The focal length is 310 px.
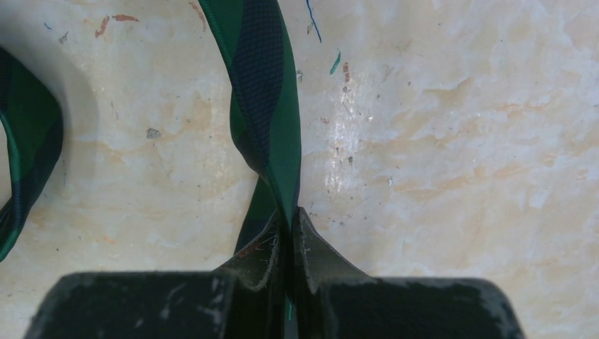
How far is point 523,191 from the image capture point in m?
0.20

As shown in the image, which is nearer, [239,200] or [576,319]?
[239,200]

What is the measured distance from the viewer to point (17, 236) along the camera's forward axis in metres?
0.17

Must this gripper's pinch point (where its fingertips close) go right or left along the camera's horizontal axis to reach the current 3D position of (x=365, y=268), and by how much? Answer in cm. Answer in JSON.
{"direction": "right", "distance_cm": 4.9}

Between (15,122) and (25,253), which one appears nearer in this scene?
(15,122)

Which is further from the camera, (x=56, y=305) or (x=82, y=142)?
(x=82, y=142)

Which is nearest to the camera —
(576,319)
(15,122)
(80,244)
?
(15,122)

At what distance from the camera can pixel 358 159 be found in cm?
18.0

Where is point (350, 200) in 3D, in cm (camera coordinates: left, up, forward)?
(-3.1, -1.8, 18.9)

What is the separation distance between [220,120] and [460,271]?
0.19 metres

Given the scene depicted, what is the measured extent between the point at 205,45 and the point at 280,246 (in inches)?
4.33

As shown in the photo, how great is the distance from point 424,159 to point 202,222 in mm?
139

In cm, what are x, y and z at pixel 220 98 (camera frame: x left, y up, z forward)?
(4.2, 3.8, 16.1)

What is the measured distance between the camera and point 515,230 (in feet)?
0.69

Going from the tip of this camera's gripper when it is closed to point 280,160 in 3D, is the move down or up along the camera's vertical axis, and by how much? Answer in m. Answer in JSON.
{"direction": "up", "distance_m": 0.025}

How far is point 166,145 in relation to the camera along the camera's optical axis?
16.7 centimetres

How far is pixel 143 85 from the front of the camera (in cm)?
15.5

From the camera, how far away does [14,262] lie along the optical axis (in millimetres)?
183

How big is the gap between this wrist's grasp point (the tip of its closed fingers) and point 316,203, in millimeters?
41

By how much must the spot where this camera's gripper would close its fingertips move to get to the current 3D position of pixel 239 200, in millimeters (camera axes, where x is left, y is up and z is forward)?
(32, 3, 33)

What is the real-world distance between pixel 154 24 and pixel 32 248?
152 mm

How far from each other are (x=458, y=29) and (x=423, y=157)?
2.79 inches

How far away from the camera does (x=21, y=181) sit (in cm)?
15.1

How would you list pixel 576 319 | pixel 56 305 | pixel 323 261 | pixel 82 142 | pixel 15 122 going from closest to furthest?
pixel 56 305 < pixel 323 261 < pixel 15 122 < pixel 82 142 < pixel 576 319

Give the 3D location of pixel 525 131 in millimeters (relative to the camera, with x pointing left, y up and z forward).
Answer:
(-137, 25, 183)

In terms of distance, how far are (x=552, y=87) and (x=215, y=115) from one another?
0.19m

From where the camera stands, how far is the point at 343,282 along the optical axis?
33 millimetres
